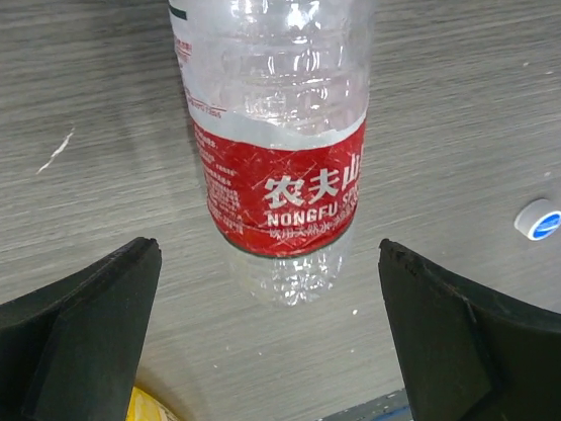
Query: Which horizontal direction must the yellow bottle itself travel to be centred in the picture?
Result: right
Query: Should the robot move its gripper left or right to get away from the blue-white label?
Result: left
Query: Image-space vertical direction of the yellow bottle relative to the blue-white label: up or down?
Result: down
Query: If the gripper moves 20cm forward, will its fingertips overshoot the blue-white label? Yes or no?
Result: yes
